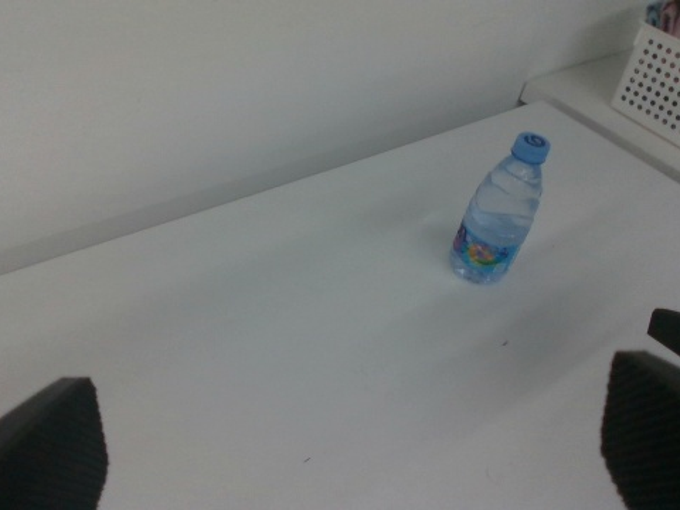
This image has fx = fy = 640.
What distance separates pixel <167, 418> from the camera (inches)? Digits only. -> 20.4
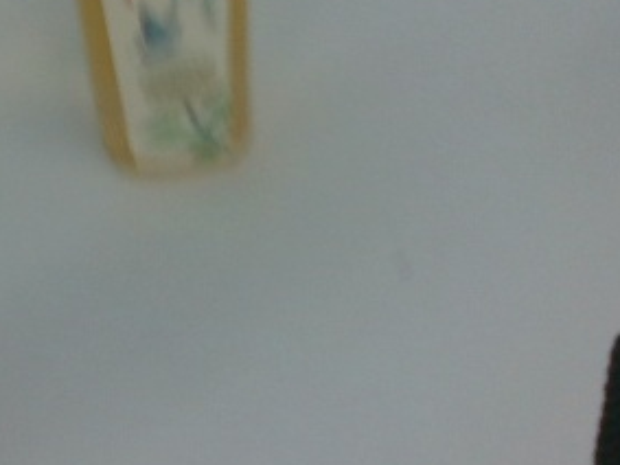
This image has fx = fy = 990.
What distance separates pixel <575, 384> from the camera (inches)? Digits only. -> 13.8
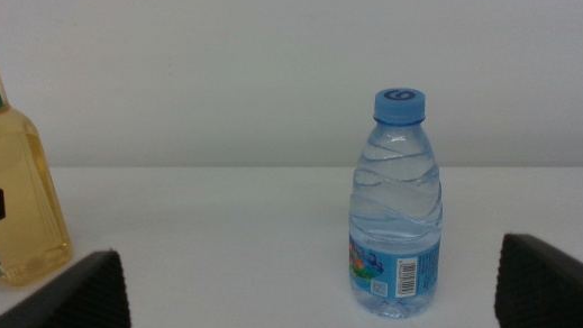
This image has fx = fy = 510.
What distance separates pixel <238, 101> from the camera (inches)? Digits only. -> 25.4
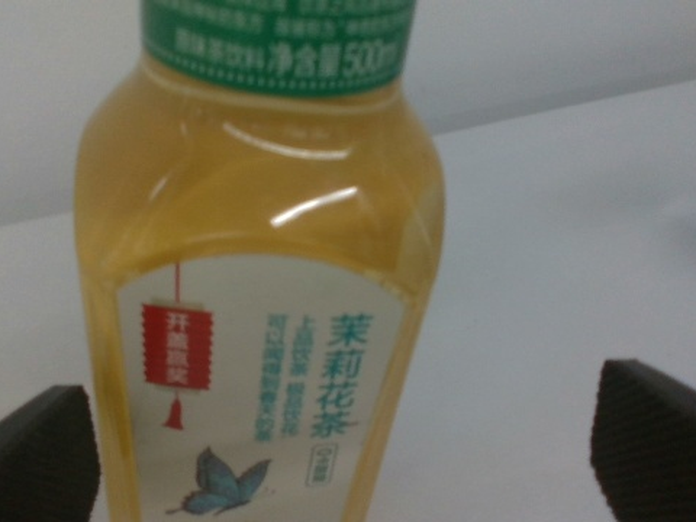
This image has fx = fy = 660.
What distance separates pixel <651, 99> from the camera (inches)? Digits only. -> 20.3
